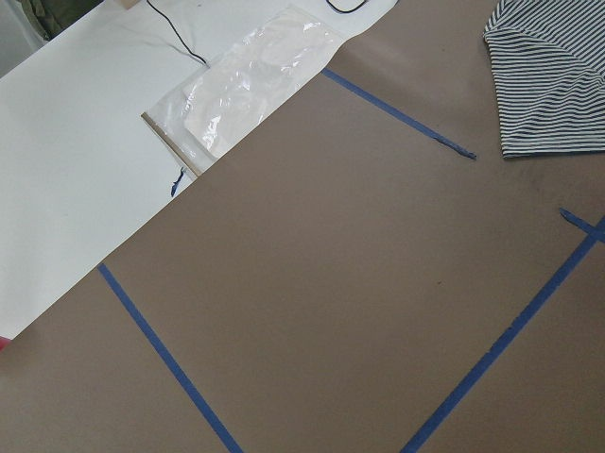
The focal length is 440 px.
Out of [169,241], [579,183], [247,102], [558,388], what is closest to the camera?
[558,388]

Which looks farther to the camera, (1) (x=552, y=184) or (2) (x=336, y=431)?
(1) (x=552, y=184)

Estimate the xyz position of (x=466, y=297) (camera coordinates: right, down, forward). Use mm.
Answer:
(165, 69, 444)

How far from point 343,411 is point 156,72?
2.422ft

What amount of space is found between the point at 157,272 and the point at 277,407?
0.220 metres

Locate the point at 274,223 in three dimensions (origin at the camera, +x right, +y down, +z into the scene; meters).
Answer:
(-0.034, -0.007, 0.531)

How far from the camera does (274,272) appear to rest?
0.502 meters

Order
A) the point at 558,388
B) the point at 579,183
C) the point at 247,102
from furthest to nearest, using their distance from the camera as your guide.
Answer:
the point at 247,102, the point at 579,183, the point at 558,388

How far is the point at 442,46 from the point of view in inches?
23.64

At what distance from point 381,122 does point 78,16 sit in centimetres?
94.1

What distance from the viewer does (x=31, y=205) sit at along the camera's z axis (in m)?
0.782

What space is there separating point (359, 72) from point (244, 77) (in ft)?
0.914

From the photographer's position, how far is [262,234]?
527 mm

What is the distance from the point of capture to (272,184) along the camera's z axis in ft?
1.830

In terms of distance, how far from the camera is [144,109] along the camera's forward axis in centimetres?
82.9

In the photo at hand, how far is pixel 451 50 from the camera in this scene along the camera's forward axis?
1.950 ft

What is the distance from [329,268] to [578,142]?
12.30 inches

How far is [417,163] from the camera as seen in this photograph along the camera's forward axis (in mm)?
526

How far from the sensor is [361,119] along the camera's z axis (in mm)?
574

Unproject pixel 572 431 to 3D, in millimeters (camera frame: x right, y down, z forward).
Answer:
(231, 174, 374)

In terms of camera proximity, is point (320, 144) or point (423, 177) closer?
point (423, 177)

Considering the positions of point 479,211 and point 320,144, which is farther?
point 320,144

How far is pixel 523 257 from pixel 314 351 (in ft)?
0.770
